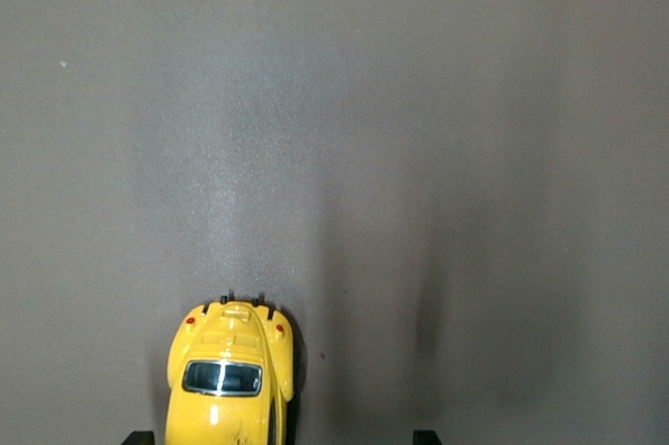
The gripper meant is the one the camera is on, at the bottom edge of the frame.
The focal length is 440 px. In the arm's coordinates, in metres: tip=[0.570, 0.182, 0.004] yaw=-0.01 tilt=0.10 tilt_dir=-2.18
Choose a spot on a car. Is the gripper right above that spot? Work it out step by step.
Car: pixel (227, 420)
Where the gripper would land: (285, 439)
Offset right in the picture: about -0.012 m
Offset up in the picture: about 0.024 m
Picture right, in the arm's axes = (cos(yaw), sin(yaw)) = (cos(-0.01), sin(-0.01)) = (1.000, -0.010)
Picture up, in the arm's axes = (-sin(yaw), cos(yaw)) = (0.010, 1.000)
Move = offset right * picture right + offset up * picture up = -0.012 * (1.000, -0.010) + 0.024 * (0.010, 1.000) = (-0.012, 0.024) m
New position = tip + move = (0.570, 0.182) + (-0.012, 0.024) = (0.558, 0.206) m
Length of the move = sqrt((-0.012)^2 + 0.024^2) = 0.027 m
Lined up (within 0.02 m)? 0.027 >= 0.02, so no
